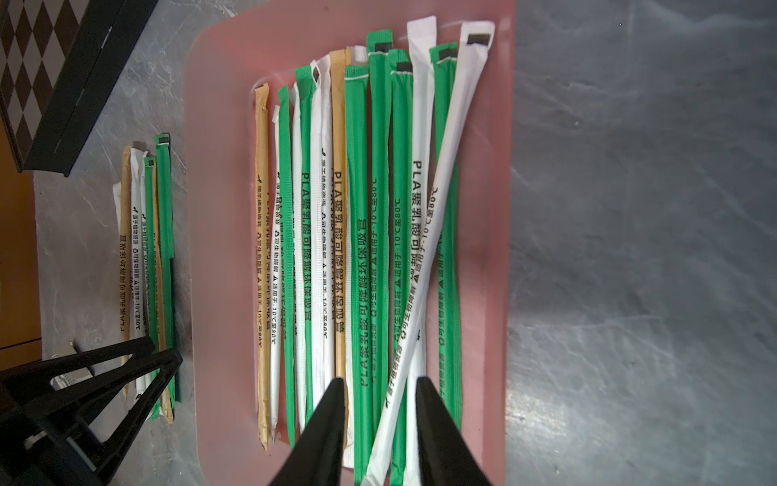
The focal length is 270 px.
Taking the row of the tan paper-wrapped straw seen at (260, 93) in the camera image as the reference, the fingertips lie below it.
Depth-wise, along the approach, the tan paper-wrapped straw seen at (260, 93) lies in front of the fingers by 15.4 cm.
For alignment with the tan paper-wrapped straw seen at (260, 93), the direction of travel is left.
